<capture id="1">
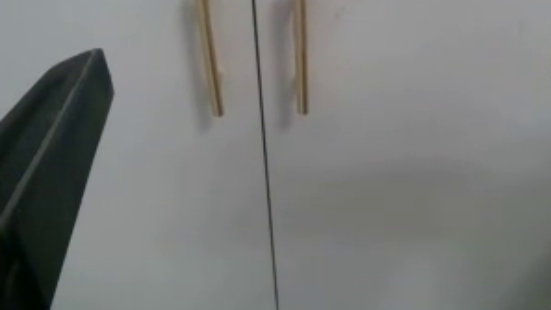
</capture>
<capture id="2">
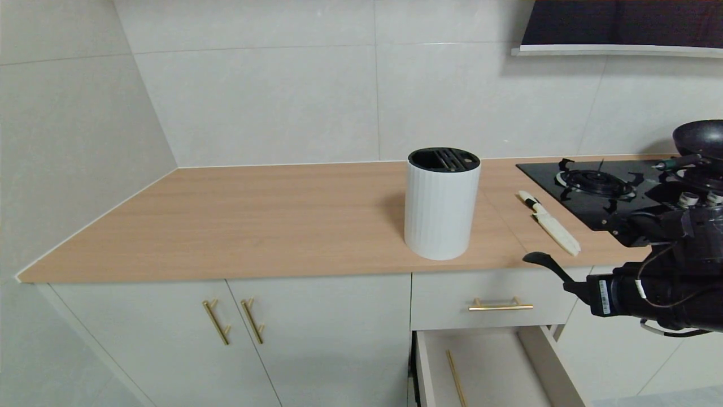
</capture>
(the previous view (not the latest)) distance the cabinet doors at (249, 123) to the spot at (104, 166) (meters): 0.170
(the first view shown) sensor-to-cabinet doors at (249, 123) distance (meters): 0.626
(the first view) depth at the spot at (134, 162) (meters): 0.666
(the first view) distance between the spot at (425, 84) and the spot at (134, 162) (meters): 0.323
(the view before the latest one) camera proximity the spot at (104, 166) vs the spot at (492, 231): spot at (104, 166)
